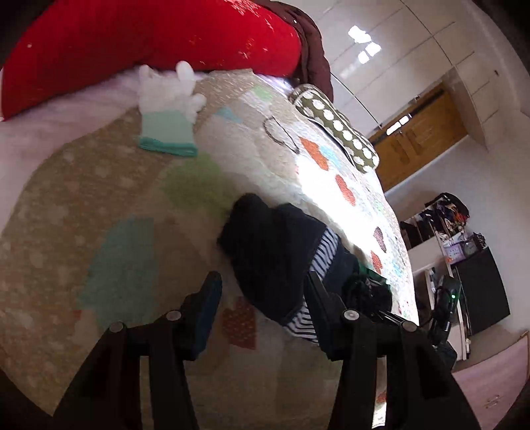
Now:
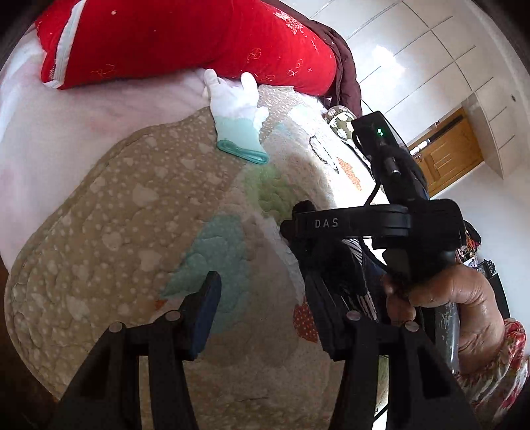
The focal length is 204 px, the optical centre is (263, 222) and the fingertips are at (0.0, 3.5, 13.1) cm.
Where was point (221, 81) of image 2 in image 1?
[153, 76]
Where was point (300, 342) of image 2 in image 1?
[232, 349]
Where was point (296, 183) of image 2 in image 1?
[236, 171]
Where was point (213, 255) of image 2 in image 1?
[118, 265]
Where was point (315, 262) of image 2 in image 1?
[252, 259]
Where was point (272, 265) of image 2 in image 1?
[191, 269]
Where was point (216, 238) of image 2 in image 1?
[121, 247]
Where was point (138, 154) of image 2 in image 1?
[55, 172]
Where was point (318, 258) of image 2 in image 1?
[257, 253]
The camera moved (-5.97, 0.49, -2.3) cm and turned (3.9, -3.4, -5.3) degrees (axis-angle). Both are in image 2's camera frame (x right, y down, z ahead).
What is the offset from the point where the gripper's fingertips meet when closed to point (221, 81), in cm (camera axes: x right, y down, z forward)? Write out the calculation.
Same point in image 1: (153, 76)
Lens distortion: too large to triangulate
Depth by eye ≈ 23.9 cm
Right of the camera ≈ -6.1 cm
Down from the camera ≈ -20.4 cm
Offset = (right, down, depth) - fingertips = (-6.1, -20.4, 23.9) - (0.0, 3.5, 13.1) = (-6.1, -23.9, 10.8) cm
Between the fingers? no
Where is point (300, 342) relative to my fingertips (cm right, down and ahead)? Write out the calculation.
Same point in image 1: (232, 349)
Lens distortion: too large to triangulate
Depth by eye ≈ 15.7 cm
Right of the camera ≈ 3.3 cm
Down from the camera ≈ 10.6 cm
Offset = (right, down, depth) - fingertips = (3.3, 10.6, 15.7) - (0.0, 3.5, 13.1) = (3.3, 7.1, 2.6) cm
Between the fingers? no
